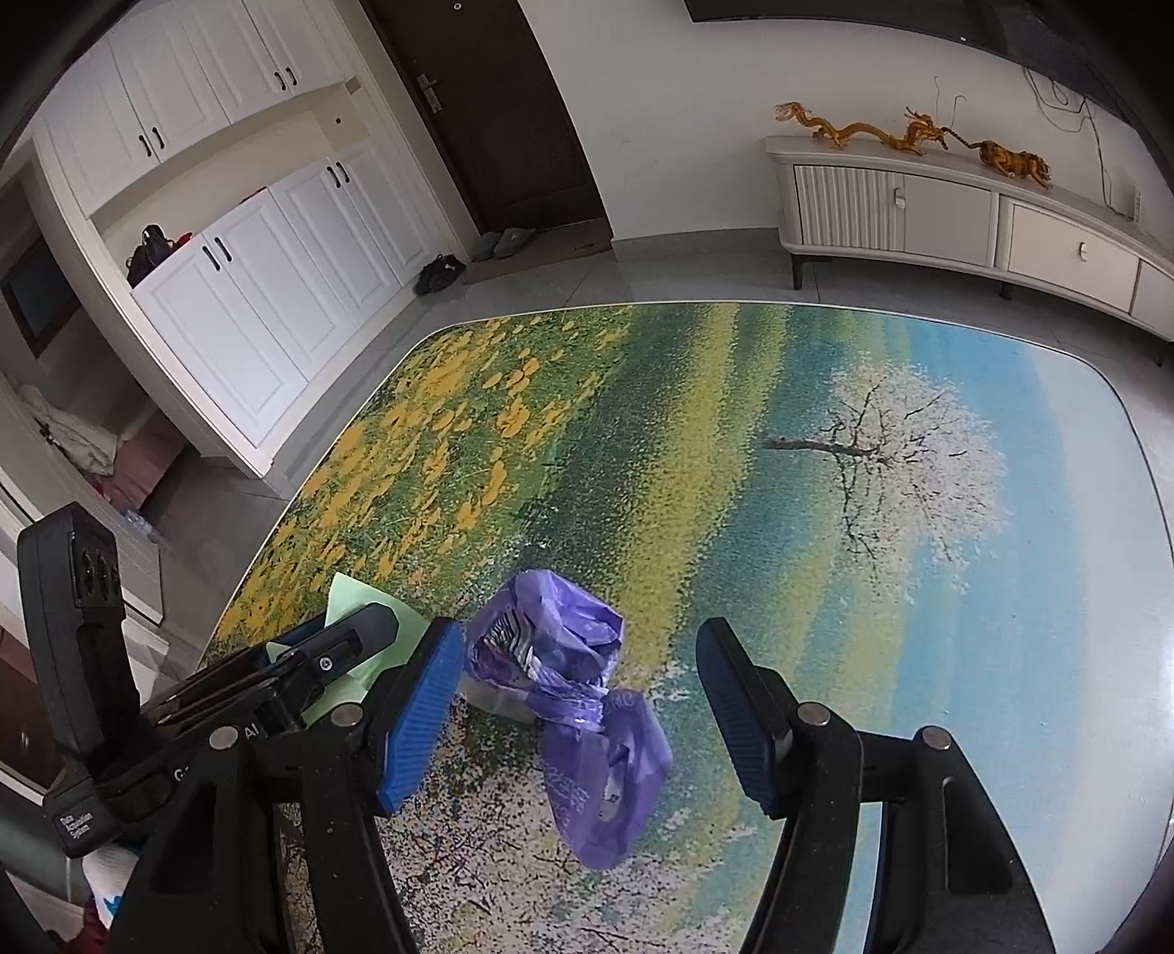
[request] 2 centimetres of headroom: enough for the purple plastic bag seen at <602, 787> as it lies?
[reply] nope
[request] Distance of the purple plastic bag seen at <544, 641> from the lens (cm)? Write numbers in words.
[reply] twelve centimetres
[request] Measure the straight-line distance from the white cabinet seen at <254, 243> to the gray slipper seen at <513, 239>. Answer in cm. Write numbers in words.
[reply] one hundred nineteen centimetres
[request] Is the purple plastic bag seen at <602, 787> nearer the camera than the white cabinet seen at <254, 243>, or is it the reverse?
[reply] the purple plastic bag
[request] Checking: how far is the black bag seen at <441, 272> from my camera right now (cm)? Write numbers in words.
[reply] one hundred ninety-four centimetres
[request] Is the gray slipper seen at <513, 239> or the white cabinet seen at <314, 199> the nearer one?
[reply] the white cabinet
